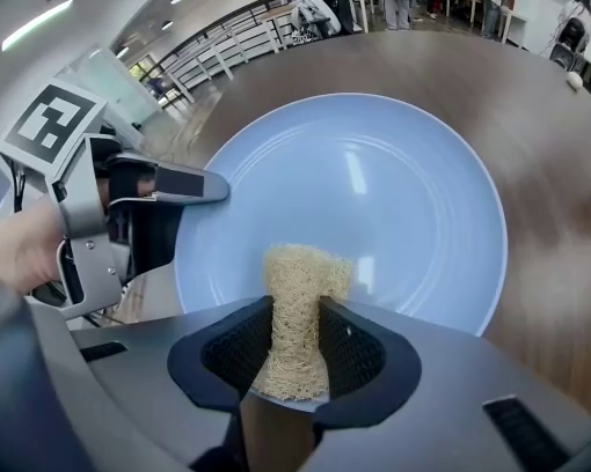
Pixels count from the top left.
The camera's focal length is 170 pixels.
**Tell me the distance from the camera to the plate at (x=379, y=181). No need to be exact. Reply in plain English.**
I'd say 134 mm.

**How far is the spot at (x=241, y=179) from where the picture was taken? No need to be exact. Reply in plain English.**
173 mm.

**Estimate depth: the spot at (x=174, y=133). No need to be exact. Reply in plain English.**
That's 2111 mm.

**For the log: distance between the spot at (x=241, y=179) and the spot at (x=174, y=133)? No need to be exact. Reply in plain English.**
Around 3053 mm, point to point.

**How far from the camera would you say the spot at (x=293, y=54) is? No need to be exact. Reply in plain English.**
I'd estimate 286 mm.

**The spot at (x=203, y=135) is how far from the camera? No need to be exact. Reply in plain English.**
266 mm.

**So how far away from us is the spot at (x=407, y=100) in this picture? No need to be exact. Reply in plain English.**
The spot at (x=407, y=100) sits about 154 mm away.

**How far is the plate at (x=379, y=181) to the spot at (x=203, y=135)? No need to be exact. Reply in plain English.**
About 305 mm apart.

